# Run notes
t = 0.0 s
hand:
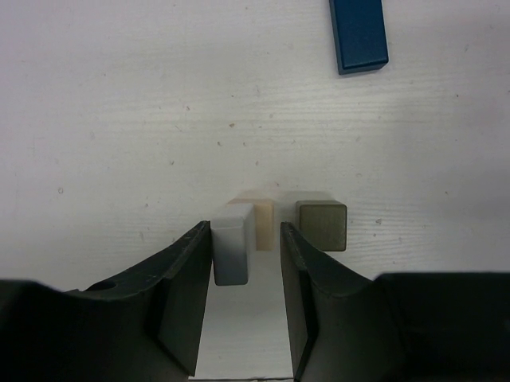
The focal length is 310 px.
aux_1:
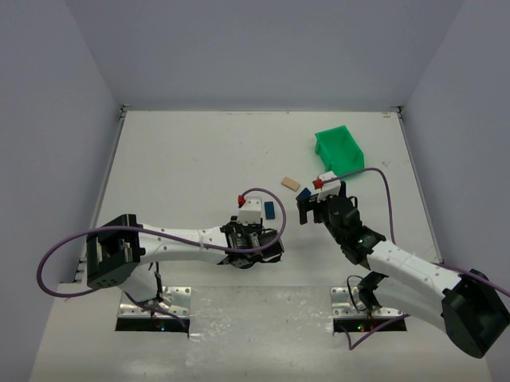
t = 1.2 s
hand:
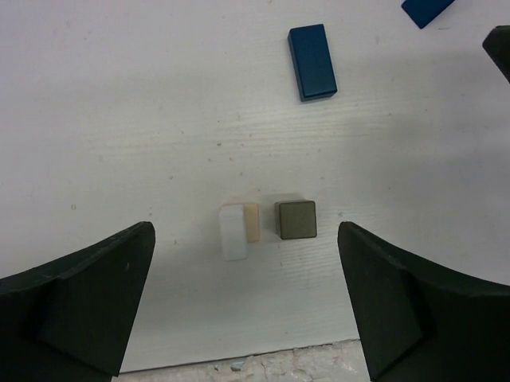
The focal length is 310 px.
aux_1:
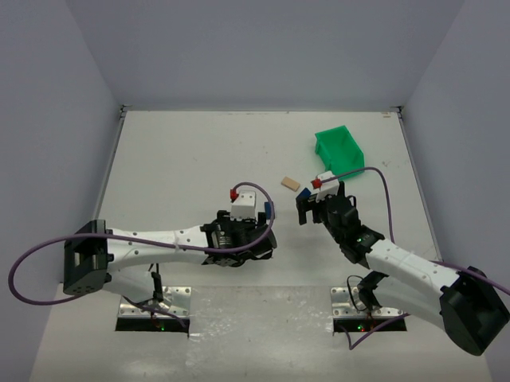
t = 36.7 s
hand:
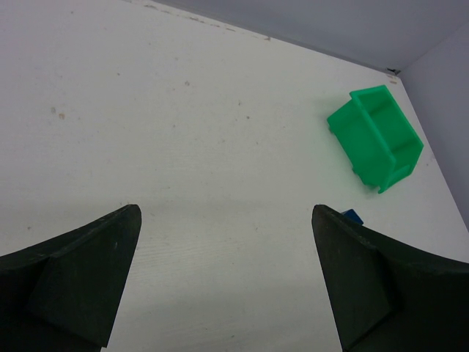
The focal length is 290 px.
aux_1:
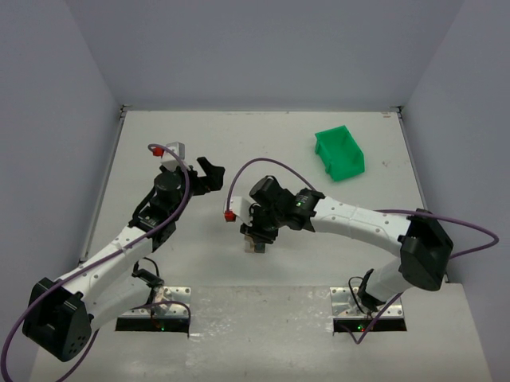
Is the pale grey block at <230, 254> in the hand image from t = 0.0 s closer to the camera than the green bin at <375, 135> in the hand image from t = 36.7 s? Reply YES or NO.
YES

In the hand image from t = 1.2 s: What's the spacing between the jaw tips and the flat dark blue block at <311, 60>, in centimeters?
18.5 cm

